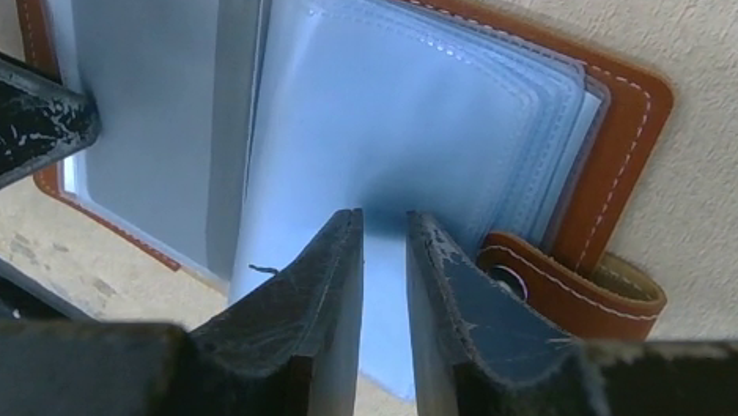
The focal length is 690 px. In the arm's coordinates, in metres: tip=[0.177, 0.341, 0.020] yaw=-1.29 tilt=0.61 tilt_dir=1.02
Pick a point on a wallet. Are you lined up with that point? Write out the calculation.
Wallet: at (312, 85)
Where the gripper would land if it went straight down: (391, 224)
Gap right in the picture ≈ -0.017 m
Gap up in the picture ≈ 0.031 m
Picture right, in the arm's axes = (cos(yaw), sin(yaw)) = (cos(-1.29), sin(-1.29)) = (0.277, -0.961)
Picture up, in the arm's axes = (-sin(yaw), cos(yaw)) = (0.961, 0.277)
Move = gap right · picture right + gap up · picture up = -0.017 · (0.277, -0.961) + 0.031 · (0.961, 0.277) = (0.025, 0.025) m
Goal = tip + move = (0.177, 0.341) + (0.025, 0.025) = (0.202, 0.366) m
Distance to move = √(0.025² + 0.025²) = 0.035 m
Lined up (within 0.02 m)? 0.035 ≥ 0.02, so no
